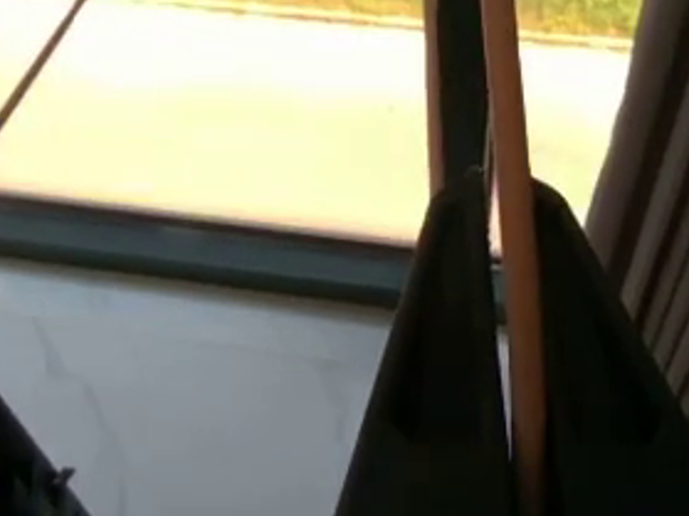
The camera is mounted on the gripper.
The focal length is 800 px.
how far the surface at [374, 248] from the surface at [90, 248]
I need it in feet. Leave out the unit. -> 1.4
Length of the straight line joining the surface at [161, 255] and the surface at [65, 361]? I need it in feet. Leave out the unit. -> 0.7
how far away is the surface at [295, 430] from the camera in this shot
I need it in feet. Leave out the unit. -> 3.8
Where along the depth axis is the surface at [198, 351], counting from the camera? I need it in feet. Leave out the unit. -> 4.0
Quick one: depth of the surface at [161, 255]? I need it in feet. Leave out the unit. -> 4.2
